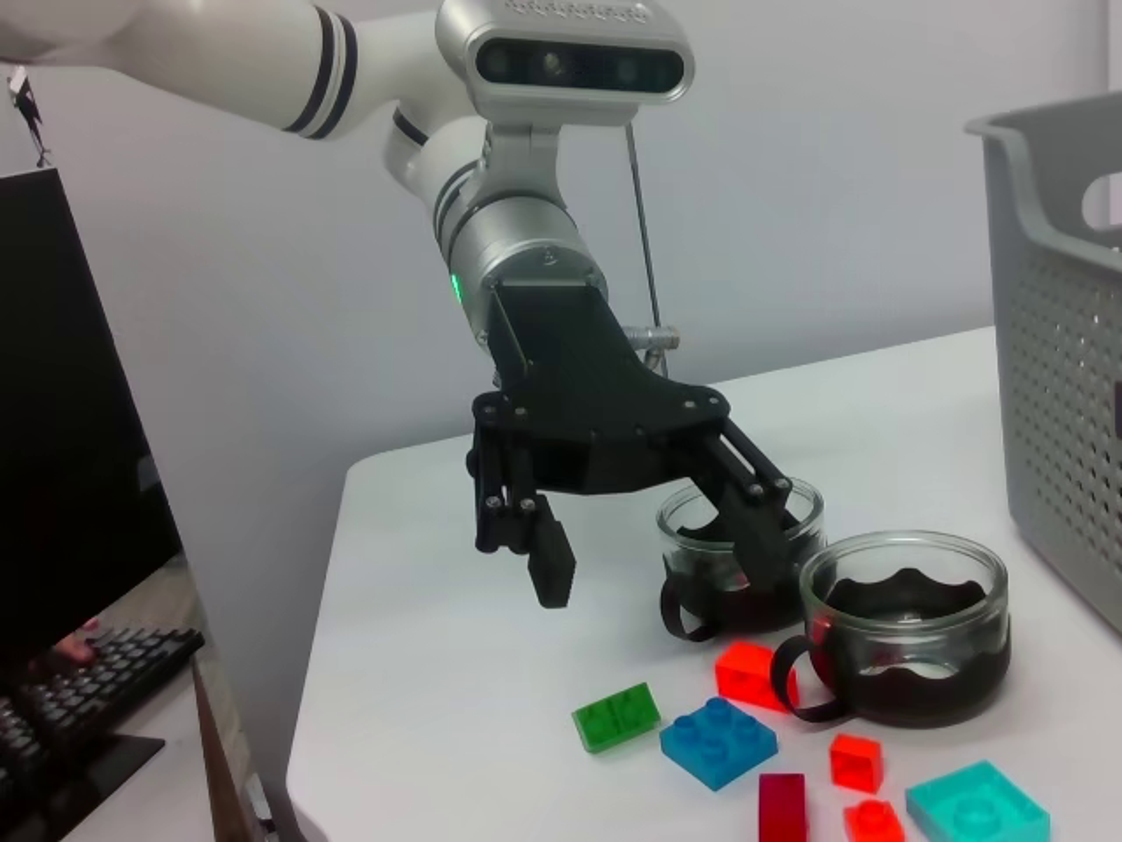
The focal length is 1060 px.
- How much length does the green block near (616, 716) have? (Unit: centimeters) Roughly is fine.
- About 3 cm
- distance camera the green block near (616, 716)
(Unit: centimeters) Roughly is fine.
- About 42 cm
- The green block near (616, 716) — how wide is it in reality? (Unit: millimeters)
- About 18 mm
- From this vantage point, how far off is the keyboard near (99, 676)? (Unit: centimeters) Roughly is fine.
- About 95 cm
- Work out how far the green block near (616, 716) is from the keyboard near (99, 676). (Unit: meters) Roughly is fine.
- About 0.69 m
